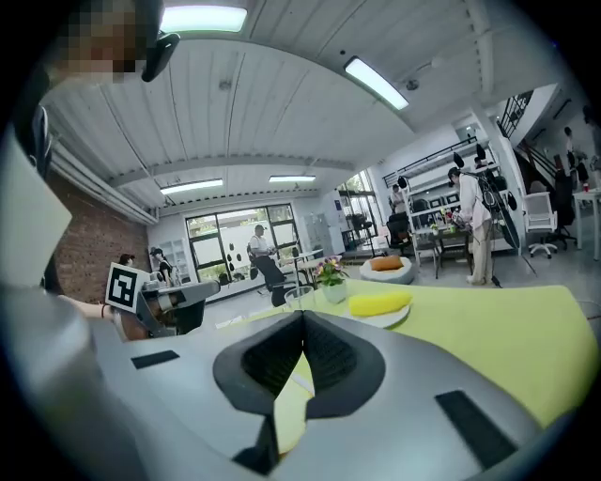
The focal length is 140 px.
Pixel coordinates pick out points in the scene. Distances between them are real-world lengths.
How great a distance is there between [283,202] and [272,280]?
3691 mm

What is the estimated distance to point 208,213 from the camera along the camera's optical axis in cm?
385.7

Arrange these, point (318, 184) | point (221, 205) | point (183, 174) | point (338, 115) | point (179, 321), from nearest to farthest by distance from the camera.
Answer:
point (179, 321), point (338, 115), point (183, 174), point (221, 205), point (318, 184)

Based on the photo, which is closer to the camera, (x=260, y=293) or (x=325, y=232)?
(x=260, y=293)

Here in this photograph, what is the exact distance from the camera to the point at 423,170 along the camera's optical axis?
224.4 cm

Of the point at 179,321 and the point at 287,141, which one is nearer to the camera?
the point at 179,321

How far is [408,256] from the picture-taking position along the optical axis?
2918mm

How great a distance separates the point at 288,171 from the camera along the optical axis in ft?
11.413

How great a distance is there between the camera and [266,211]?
4742 mm

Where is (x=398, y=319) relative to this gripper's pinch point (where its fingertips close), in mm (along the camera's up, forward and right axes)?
(-120, 147, 220)

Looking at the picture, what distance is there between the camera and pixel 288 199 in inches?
191.45

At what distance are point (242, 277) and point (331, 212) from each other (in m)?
3.830

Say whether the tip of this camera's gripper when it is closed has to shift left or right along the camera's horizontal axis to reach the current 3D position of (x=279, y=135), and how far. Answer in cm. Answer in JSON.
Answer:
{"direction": "left", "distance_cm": 39.8}

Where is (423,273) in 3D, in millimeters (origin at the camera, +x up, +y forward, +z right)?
(-550, 1941, 2071)

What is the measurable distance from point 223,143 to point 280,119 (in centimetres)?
101.7

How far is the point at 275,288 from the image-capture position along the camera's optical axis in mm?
1669

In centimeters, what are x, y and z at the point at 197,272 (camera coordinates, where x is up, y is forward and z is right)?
(-93.8, 361.6, -313.6)

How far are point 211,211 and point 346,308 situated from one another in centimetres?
468.5

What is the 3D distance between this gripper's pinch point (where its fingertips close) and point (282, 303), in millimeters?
1617

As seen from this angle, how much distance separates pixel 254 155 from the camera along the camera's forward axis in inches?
97.67

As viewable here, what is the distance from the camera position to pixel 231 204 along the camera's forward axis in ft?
13.610

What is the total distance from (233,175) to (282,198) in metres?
2.047

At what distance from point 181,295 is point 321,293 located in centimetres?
51.9

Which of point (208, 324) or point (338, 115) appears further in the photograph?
point (208, 324)

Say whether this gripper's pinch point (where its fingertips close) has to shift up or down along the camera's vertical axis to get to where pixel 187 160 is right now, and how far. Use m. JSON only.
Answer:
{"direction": "up", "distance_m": 1.499}

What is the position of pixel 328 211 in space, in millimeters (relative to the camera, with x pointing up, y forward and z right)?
(1101, 5107, 952)

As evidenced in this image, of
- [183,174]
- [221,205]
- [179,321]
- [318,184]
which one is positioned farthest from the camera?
[318,184]
